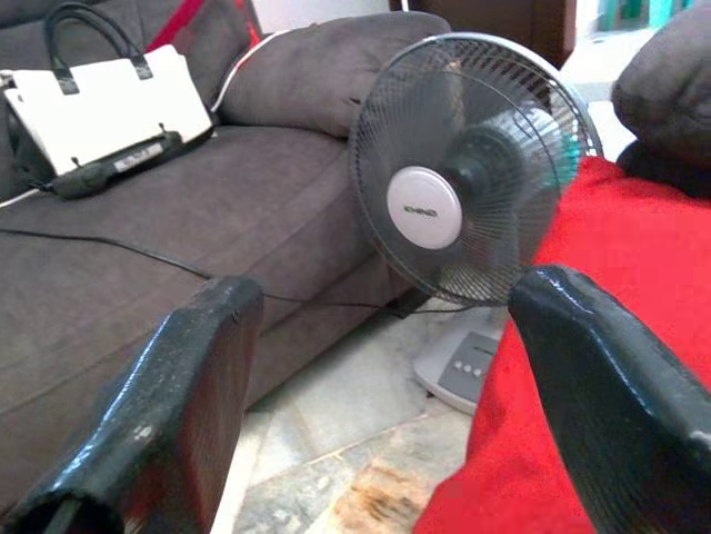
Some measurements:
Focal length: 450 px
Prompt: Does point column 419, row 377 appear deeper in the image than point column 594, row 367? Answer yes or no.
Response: Yes

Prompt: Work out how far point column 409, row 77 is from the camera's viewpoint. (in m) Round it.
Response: 0.51

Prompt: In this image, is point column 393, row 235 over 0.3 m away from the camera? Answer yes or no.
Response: Yes

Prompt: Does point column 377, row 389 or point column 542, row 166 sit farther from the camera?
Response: point column 377, row 389

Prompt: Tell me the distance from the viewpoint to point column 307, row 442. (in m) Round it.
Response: 0.77

